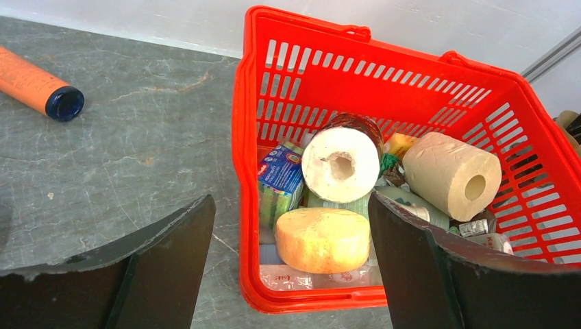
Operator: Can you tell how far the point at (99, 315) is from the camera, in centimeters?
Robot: I'd estimate 6.1 cm.
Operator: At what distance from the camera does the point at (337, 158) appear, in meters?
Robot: The camera is 0.365 m from the point at (337, 158).
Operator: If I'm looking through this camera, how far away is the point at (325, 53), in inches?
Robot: 15.2 in.
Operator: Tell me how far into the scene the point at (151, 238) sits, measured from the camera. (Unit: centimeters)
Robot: Around 9.0 cm.
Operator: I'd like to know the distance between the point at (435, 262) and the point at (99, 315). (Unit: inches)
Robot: Approximately 3.2 in.
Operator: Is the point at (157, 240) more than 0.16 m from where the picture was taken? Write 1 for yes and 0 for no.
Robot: 0
